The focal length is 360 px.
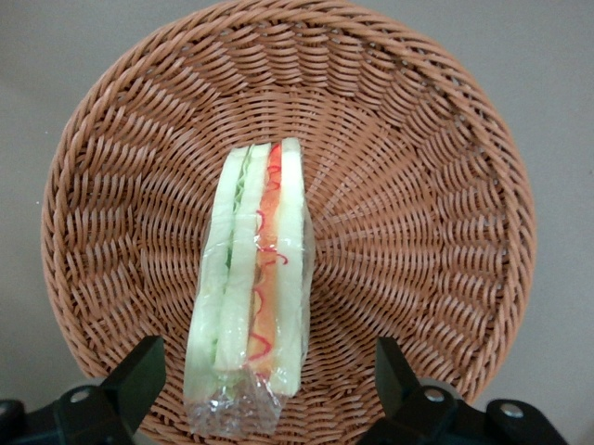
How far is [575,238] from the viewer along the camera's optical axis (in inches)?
10.13

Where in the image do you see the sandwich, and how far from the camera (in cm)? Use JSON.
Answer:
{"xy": [248, 298], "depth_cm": 16.0}

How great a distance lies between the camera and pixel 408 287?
25.0 centimetres

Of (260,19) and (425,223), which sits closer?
(260,19)

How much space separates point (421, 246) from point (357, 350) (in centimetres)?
8.8

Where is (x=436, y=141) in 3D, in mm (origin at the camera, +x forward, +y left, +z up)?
(222, -85, 53)

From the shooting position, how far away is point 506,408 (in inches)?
3.79

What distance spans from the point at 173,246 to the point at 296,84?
0.14m

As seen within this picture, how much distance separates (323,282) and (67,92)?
9.04 inches

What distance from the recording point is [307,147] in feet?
0.79

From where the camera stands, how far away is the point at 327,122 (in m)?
0.24

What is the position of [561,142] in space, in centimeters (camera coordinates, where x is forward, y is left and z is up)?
(25.0, -18.3, 5.9)

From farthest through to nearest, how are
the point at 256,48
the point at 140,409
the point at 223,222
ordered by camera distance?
1. the point at 256,48
2. the point at 223,222
3. the point at 140,409

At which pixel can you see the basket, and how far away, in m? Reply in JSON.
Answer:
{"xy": [437, 168], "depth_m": 0.236}

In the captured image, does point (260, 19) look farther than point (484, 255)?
No

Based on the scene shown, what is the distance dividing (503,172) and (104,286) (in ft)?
0.85

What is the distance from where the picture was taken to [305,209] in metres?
0.19

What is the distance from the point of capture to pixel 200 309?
0.533 feet

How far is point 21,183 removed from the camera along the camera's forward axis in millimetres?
268
